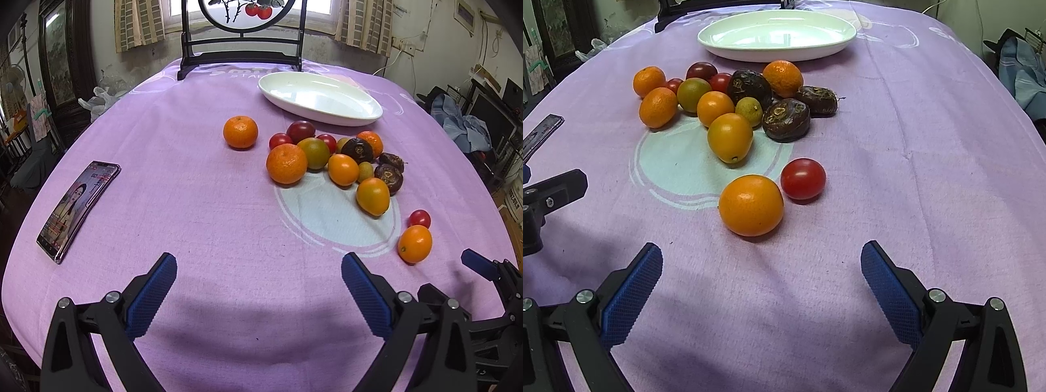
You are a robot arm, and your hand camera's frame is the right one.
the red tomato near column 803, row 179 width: 3 centimetres
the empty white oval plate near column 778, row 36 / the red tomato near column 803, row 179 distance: 33 centimetres
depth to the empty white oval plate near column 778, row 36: 38 centimetres
